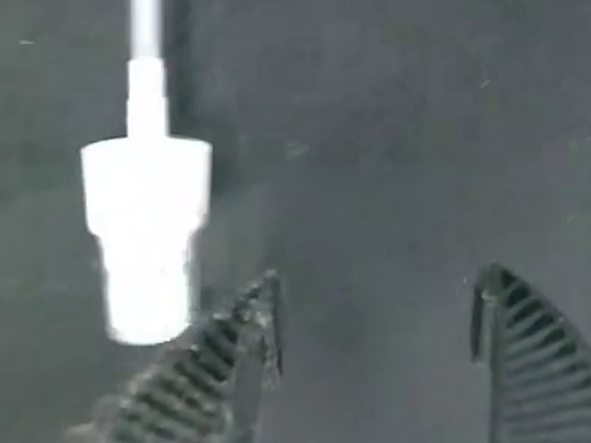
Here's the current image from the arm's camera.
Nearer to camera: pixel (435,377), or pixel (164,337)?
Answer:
pixel (164,337)
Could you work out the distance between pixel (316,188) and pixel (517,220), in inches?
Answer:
2.3 inches
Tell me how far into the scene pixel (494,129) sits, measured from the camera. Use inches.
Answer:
6.9 inches
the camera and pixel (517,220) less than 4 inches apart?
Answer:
nope
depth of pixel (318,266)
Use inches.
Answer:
6.8 inches
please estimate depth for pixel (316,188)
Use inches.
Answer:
6.6 inches
